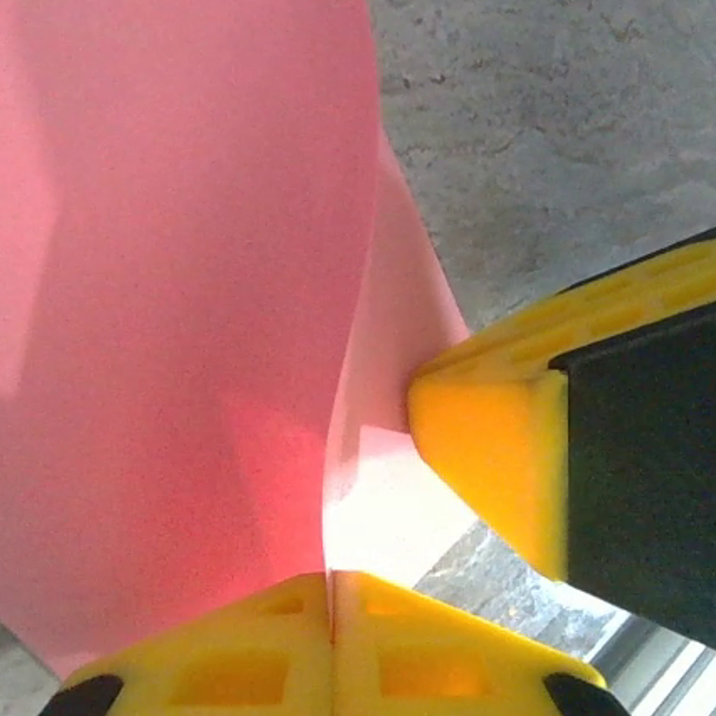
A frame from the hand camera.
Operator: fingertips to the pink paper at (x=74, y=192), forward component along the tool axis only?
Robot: 2.2 centimetres.
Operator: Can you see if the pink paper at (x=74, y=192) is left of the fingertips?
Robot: Yes.
